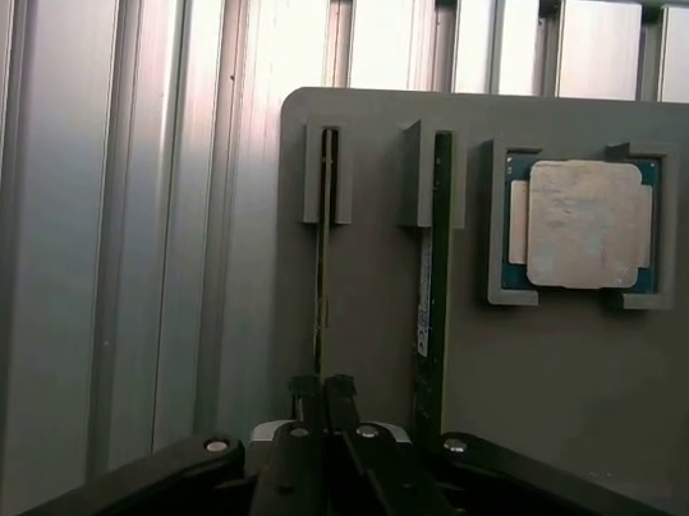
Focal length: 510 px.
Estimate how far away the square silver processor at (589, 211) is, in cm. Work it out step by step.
True span ~ 4.3 cm
Edge pixels: (589, 161), (589, 288)
Span in the image = 288 - 161 = 127 px
Depth = focal length * true span / span in the image = 510 * 4.3 / 127 = 17.3 cm
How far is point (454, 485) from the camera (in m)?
0.10
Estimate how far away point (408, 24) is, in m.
0.19
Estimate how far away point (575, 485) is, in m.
0.09
